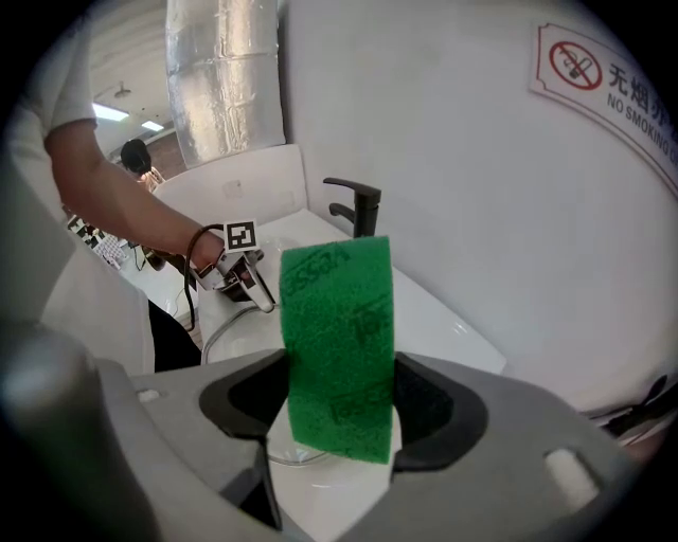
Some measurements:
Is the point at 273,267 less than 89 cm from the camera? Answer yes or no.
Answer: Yes
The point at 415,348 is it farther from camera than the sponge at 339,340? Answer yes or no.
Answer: Yes
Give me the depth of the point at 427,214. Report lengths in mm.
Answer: 259 mm
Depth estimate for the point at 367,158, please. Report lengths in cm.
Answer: 30.7 cm
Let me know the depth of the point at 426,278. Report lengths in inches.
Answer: 12.0 in
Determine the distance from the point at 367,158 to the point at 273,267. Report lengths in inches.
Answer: 13.7 in
